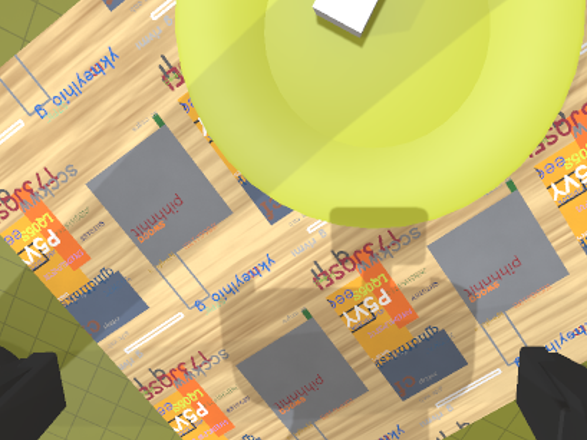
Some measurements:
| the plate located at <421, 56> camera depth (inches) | 12.4 |
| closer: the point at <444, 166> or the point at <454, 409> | point at <444, 166> |
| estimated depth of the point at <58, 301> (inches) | 15.6 |
